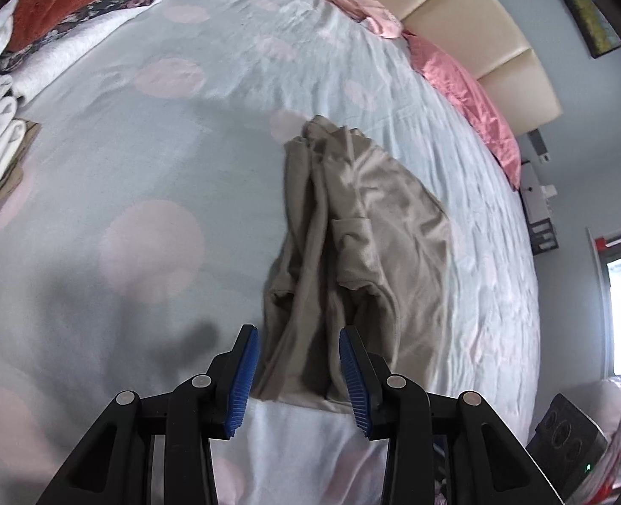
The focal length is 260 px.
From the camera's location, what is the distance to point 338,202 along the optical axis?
0.646ft

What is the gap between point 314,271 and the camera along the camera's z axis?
0.610 ft

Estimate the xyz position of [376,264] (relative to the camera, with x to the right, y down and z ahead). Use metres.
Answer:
(0.045, 0.008, 0.174)

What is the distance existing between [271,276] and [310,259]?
31mm

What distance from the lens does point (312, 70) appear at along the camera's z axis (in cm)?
31.1

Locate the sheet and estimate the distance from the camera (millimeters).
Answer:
(85, 213), 125 millimeters

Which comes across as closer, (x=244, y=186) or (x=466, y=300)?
(x=244, y=186)

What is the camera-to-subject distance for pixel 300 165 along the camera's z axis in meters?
0.221

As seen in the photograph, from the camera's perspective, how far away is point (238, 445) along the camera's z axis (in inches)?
5.56

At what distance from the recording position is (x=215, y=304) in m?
0.161

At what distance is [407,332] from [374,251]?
0.300 ft

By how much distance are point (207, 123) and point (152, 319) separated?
16.6 cm

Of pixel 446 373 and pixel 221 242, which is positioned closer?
pixel 221 242

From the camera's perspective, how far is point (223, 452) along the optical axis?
0.134m

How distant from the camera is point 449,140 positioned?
1.728 feet

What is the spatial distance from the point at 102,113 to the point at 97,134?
0.079ft

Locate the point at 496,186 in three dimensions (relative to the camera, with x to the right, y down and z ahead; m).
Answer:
(0.625, -0.227, 0.693)

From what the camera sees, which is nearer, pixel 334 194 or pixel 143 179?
pixel 143 179
